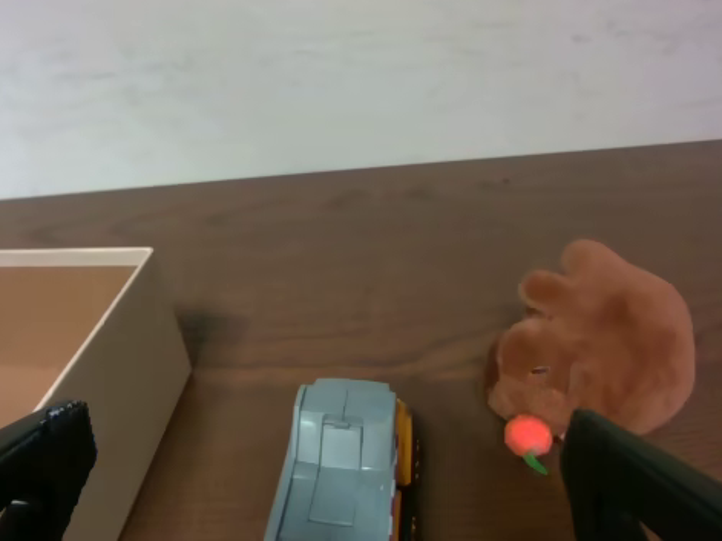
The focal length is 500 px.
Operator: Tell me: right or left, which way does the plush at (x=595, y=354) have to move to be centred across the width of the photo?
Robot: left
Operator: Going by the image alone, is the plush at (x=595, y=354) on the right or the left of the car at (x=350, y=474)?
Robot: right
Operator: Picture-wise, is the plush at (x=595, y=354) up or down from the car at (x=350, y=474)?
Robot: up
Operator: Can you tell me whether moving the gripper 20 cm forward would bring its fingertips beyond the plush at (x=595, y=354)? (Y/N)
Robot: Y
